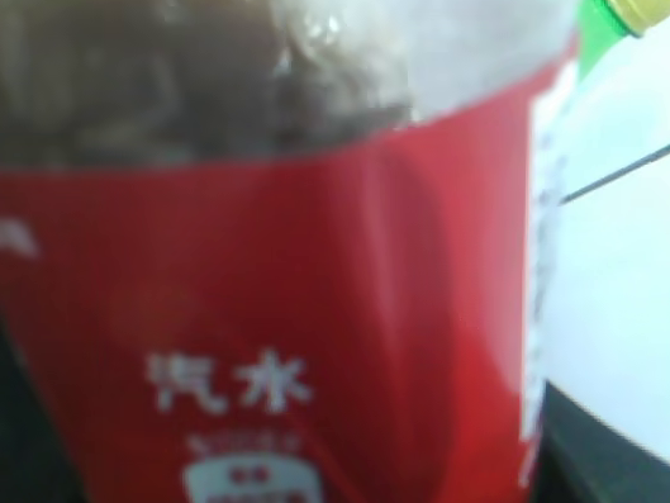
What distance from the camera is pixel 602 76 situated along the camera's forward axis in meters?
0.335

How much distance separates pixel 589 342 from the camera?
0.378m

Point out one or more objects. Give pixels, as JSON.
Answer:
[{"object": "glossy red label", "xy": [265, 360]}]

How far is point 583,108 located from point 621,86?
2.1 cm

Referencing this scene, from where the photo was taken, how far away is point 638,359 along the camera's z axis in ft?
1.193

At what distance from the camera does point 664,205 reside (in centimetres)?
33.3

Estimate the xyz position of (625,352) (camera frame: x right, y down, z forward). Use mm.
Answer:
(169, 59, 367)

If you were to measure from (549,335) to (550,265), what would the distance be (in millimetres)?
45

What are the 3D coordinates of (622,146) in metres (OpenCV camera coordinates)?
(0.156, -0.057, 0.340)

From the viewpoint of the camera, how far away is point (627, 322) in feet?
1.186

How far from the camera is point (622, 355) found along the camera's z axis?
368 millimetres

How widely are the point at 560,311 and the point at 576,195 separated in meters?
0.071

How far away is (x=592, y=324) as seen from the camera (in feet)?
1.226

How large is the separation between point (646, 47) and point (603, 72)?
0.023 m

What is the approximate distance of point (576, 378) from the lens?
0.388m
